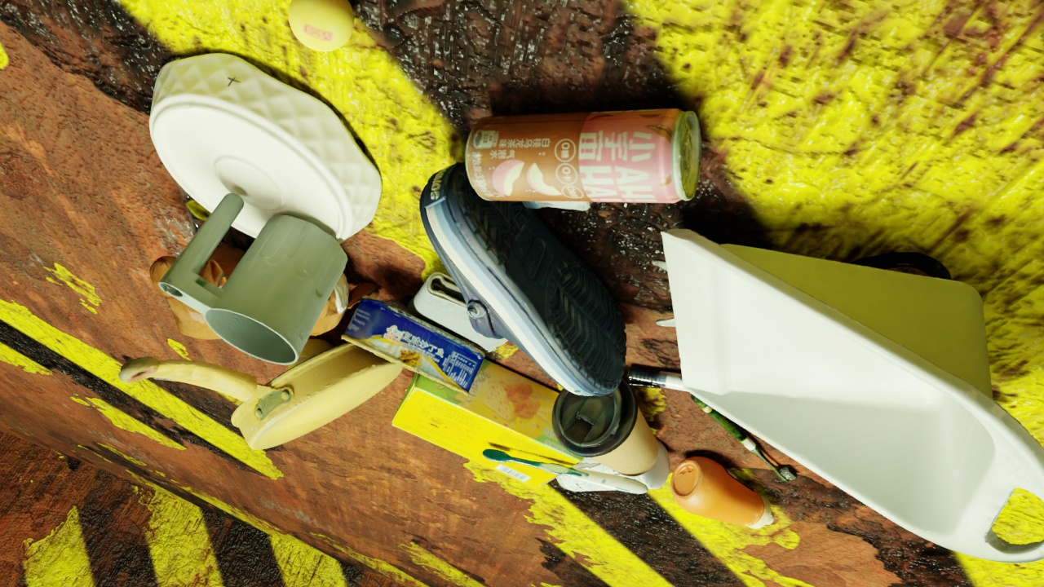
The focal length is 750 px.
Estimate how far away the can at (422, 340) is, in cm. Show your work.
Opposite edges: (352, 314), (477, 373)
True span across the view ≈ 14.1 cm
Span in pixels = √((477 - 352)² + (373 - 314)²) = 138 px
Depth = focal length × true span / span in pixels = 750 × 14.1 / 138 = 76.6 cm
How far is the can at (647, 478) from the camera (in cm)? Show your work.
Opposite edges: (558, 484), (668, 458)
True span across the view ≈ 13.8 cm
Span in pixels = √((668 - 558)² + (484 - 458)²) = 113 px
Depth = focal length × true span / span in pixels = 750 × 13.8 / 113 = 91.6 cm
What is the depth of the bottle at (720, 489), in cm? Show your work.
Opposite edges: (678, 464), (760, 527)
True span across the view ≈ 12.3 cm
Span in pixels = √((760 - 678)² + (527 - 464)²) = 103 px
Depth = focal length × true span / span in pixels = 750 × 12.3 / 103 = 89.6 cm
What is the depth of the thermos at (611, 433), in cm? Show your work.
Opposite edges: (553, 430), (652, 430)
True span across the view ≈ 10.6 cm
Span in pixels = 652 - 553 = 99 px
Depth = focal length × true span / span in pixels = 750 × 10.6 / 99 = 80.3 cm
